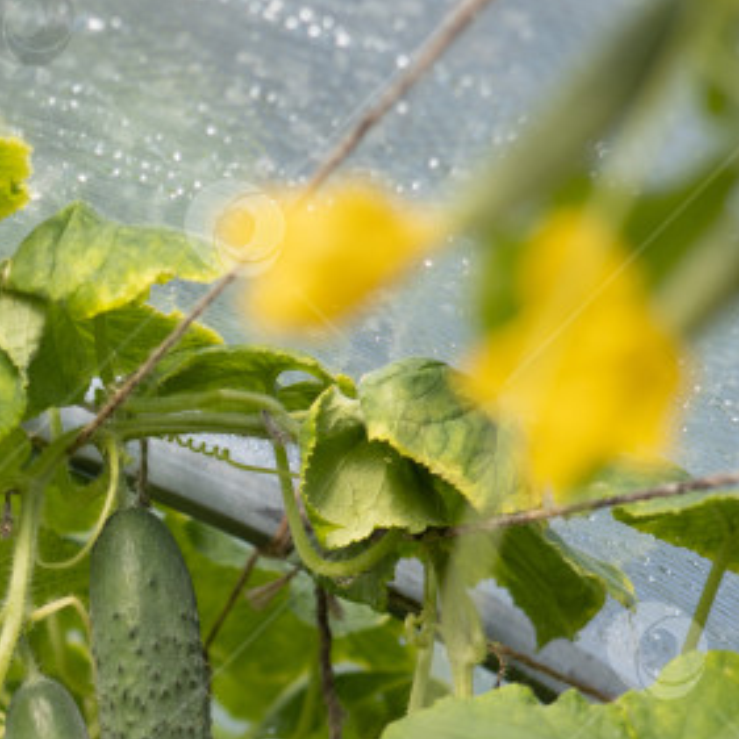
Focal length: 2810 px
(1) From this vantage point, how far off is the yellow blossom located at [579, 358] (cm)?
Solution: about 41.0 centimeters
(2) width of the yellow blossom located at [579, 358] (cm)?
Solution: about 3.9 centimeters
